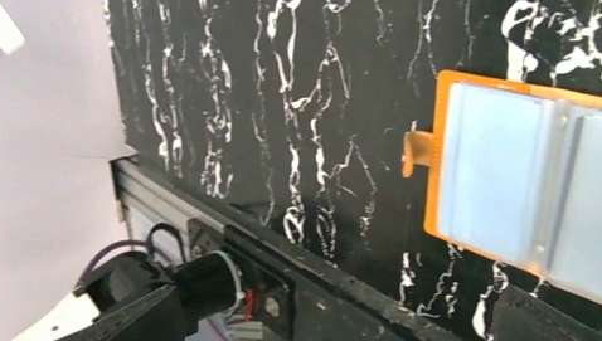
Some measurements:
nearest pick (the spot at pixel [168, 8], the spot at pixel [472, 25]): spot at pixel [472, 25]
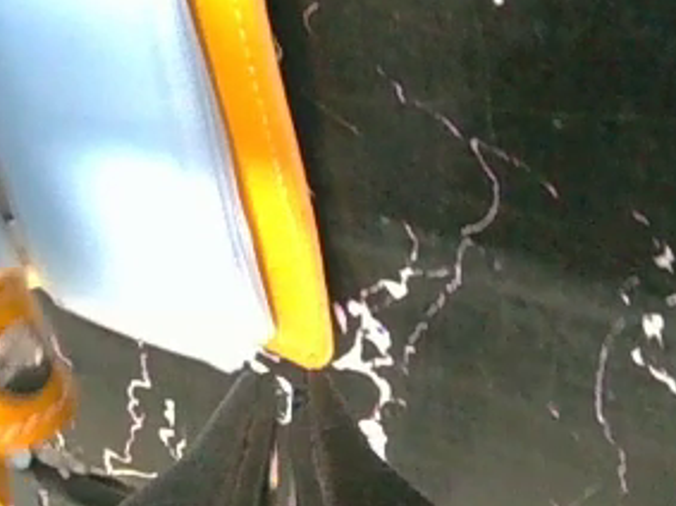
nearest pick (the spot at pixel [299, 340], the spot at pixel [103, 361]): spot at pixel [299, 340]
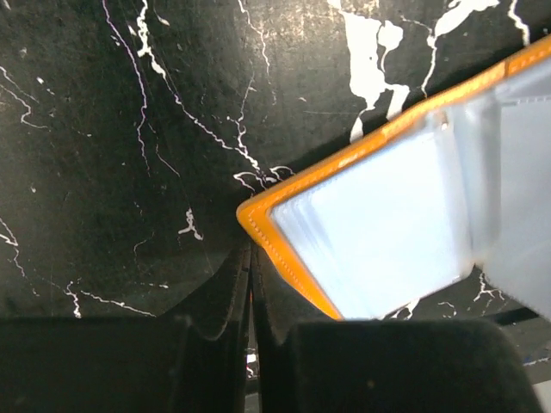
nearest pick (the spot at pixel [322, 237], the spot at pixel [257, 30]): spot at pixel [257, 30]
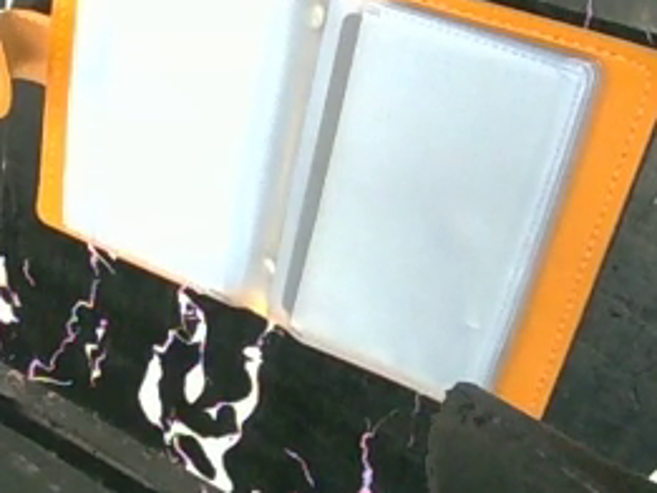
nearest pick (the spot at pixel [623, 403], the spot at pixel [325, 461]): spot at pixel [623, 403]
